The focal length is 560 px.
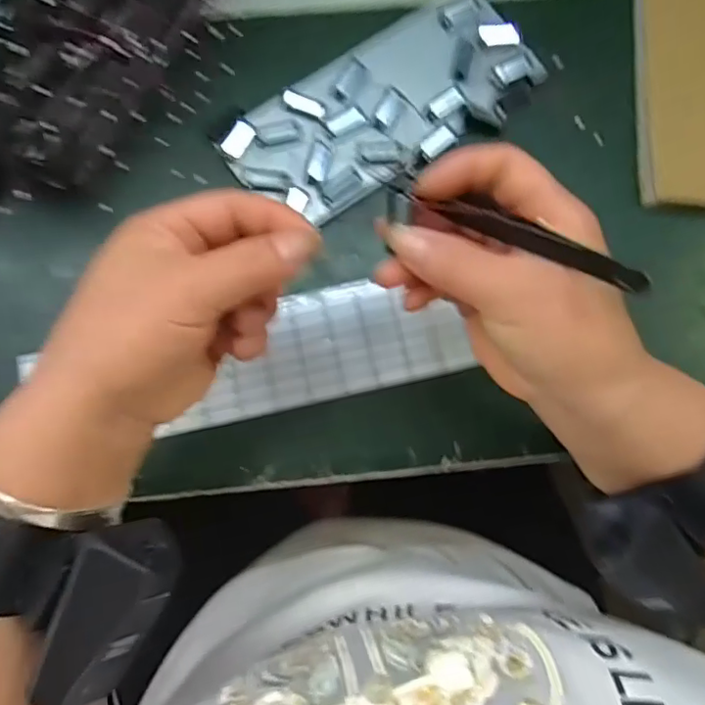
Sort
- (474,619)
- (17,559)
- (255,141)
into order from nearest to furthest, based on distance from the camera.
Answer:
(17,559) → (474,619) → (255,141)

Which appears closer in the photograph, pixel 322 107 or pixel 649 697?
pixel 649 697

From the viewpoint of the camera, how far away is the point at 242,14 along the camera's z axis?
1.162 feet

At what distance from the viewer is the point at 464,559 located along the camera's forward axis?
1.150ft

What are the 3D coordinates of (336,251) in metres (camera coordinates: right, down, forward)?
(-0.010, -0.061, 0.329)

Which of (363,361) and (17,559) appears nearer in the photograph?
(17,559)

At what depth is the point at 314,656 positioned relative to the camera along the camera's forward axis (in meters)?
0.239

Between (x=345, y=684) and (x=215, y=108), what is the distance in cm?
30.6

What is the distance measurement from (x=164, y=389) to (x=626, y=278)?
6.97 inches

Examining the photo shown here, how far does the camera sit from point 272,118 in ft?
1.093

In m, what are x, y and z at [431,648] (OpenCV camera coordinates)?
(0.031, 0.117, 0.227)

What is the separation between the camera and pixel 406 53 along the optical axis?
1.124 ft

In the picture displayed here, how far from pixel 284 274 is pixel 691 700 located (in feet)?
0.673

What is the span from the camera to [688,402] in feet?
0.774

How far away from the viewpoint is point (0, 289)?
327mm

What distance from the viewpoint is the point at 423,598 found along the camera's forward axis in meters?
0.300

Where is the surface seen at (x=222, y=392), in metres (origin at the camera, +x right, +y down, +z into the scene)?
(-0.073, 0.022, 0.311)

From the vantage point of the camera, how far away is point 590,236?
0.224 m

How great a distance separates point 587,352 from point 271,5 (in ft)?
1.006

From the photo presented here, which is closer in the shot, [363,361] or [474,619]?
[474,619]

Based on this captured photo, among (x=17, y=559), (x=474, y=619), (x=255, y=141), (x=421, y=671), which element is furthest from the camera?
(x=255, y=141)

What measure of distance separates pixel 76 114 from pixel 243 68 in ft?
0.359

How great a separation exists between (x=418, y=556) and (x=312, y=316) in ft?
0.561
